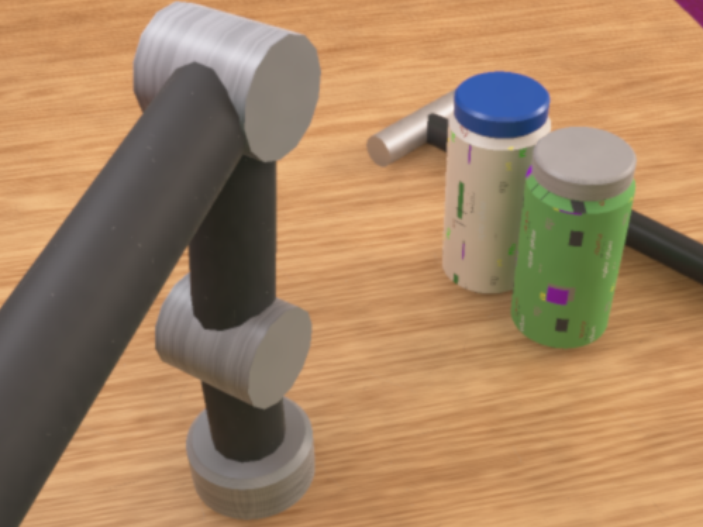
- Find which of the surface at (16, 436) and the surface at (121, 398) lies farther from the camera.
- The surface at (121, 398) sits farther back.
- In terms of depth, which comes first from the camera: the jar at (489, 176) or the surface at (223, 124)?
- Closer: the surface at (223, 124)
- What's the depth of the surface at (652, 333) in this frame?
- Close to 62.8 cm.
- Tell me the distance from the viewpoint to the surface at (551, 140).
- About 56.3 cm from the camera.
